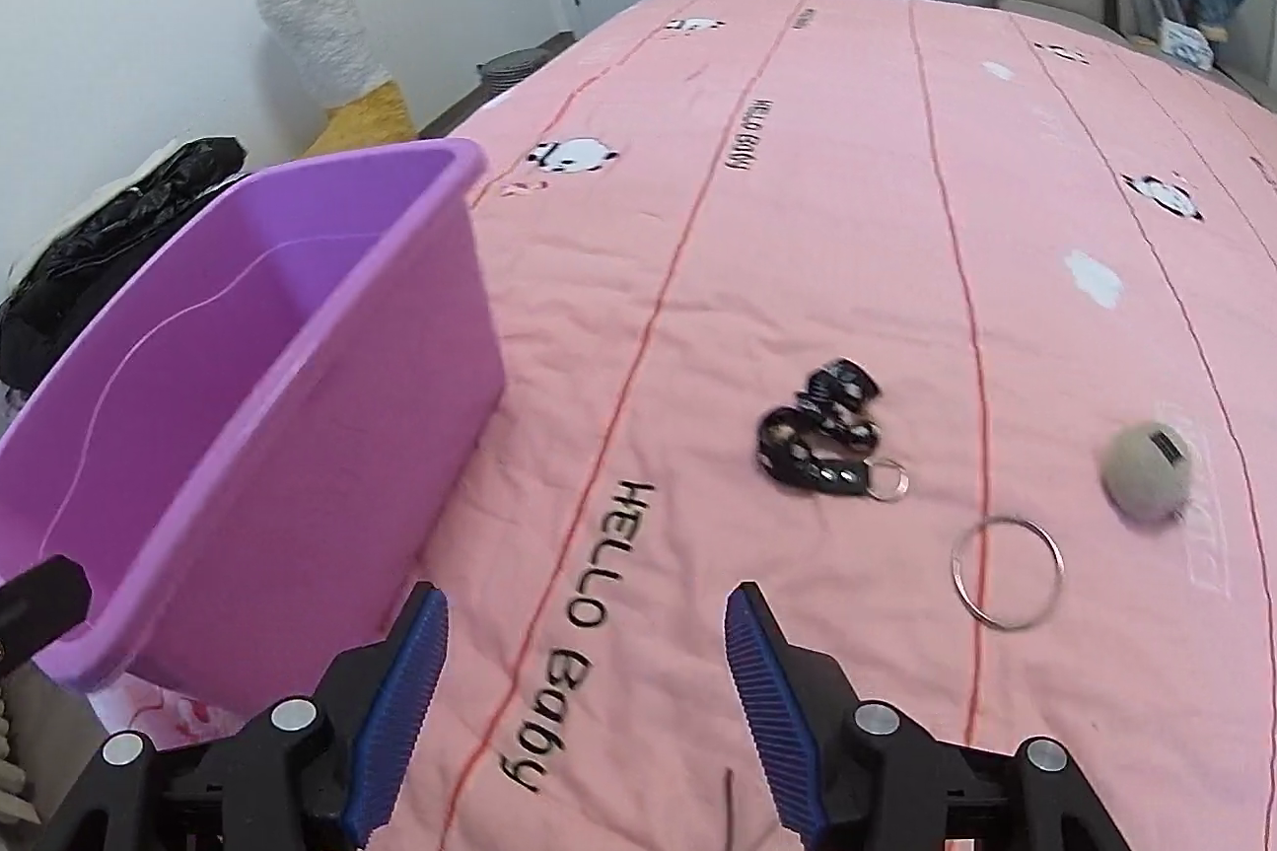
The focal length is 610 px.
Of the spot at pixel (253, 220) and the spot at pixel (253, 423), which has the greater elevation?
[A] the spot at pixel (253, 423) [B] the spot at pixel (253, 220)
A
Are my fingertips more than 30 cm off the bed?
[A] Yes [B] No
B
